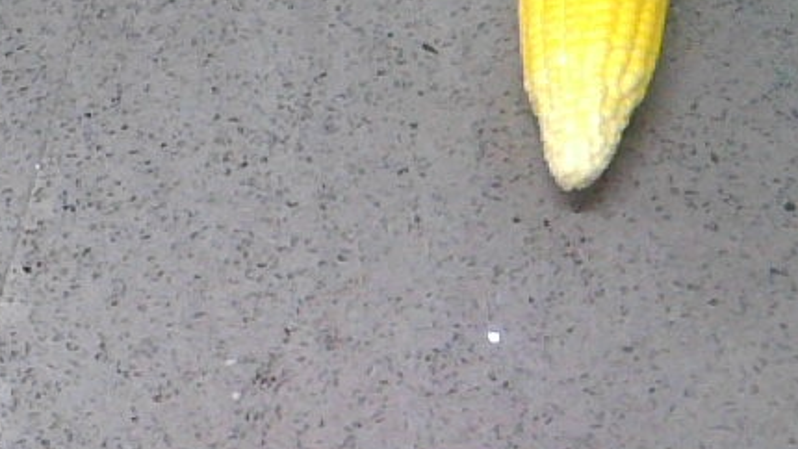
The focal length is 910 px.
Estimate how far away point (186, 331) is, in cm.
27.3
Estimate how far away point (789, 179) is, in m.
0.291
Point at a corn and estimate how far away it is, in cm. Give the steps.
Position in the image: (589, 38)
Opposite edges: (522, 64), (657, 64)
Apparent size = 657 − 522 = 135 px
True size ≈ 4.0 cm
Distance = focal length × true size ÷ apparent size = 910 × 4.0 ÷ 135 = 27.0 cm
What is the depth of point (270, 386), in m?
0.264
